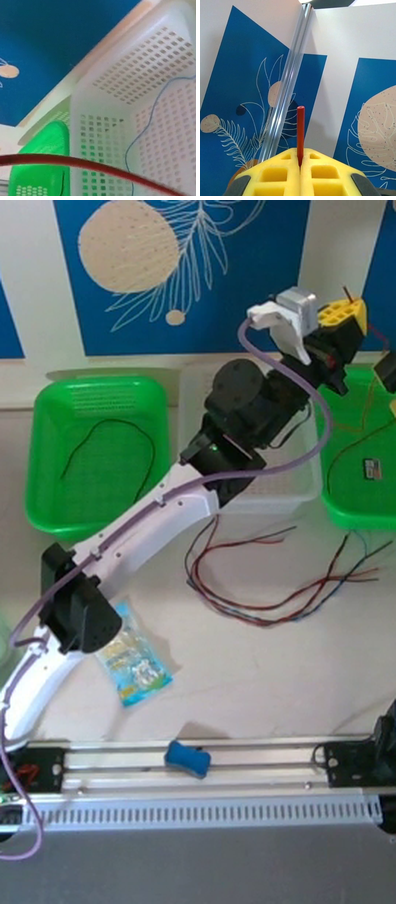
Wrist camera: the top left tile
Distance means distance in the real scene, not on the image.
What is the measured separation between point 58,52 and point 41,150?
0.262 m

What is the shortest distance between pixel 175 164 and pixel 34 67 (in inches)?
10.00

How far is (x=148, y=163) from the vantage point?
1.609 feet

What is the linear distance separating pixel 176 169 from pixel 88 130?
0.485 ft

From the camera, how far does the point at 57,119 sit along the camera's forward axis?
0.593 metres

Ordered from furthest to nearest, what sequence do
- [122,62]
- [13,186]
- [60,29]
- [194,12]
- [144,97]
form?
1. [13,186]
2. [144,97]
3. [122,62]
4. [60,29]
5. [194,12]

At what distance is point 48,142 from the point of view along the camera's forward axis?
24.51 inches

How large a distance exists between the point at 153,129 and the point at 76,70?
15.3 centimetres

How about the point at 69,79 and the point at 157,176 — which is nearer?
the point at 157,176

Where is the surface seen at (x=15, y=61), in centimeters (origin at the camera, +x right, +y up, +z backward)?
(-12.6, 5.6, -47.9)

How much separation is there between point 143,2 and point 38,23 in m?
0.136

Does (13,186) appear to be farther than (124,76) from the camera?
Yes

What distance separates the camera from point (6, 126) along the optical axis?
26.52 inches

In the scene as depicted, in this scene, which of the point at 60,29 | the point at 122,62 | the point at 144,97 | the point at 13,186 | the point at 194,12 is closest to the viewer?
the point at 194,12

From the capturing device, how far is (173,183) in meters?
0.442

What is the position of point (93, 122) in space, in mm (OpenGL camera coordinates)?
(-9, -39, -519)

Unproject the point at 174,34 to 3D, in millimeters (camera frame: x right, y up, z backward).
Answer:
(96, 81, -409)

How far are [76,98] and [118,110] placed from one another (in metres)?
0.075

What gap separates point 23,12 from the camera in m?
0.393

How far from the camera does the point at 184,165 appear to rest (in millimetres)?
434

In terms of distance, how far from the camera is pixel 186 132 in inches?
17.42

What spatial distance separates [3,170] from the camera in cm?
92.3

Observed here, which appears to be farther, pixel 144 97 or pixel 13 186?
pixel 13 186
